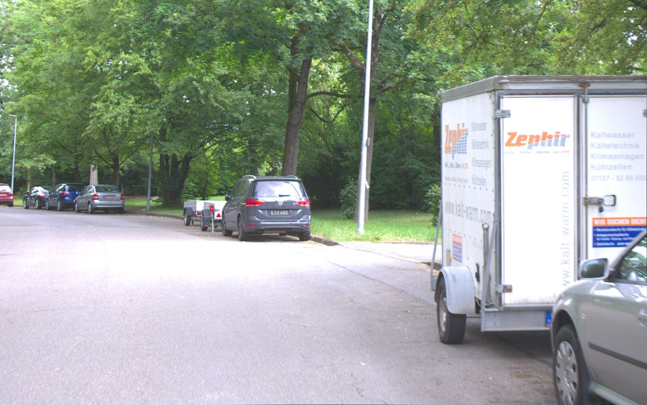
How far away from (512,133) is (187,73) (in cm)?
3786

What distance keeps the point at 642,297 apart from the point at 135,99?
155 feet

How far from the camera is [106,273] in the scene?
17393mm

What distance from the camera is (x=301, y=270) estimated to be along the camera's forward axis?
59.7 feet

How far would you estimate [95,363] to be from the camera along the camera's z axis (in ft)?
30.5

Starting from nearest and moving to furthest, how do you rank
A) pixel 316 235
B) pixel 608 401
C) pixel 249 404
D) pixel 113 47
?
1. pixel 608 401
2. pixel 249 404
3. pixel 316 235
4. pixel 113 47

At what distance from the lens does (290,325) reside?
1180cm

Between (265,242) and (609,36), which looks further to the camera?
(265,242)

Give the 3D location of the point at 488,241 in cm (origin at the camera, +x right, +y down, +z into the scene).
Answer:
(148, 38, 1023)

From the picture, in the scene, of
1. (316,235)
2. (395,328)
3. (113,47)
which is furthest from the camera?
(113,47)

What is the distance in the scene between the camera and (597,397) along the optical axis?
6803 millimetres

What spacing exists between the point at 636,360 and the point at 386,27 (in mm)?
28402

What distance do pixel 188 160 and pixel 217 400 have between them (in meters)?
51.3

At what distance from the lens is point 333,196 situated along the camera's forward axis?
2441 inches

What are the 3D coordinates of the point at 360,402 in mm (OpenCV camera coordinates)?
(269, 1394, 7950)

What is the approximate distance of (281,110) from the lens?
53728 mm

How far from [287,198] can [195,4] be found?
1090cm

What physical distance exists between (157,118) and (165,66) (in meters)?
2.38

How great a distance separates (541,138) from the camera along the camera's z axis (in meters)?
9.47

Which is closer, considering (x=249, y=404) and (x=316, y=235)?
(x=249, y=404)

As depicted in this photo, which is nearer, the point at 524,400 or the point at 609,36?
the point at 524,400

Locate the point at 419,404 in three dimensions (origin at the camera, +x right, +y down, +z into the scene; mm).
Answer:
(667, 1391, 7872)

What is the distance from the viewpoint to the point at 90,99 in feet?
182
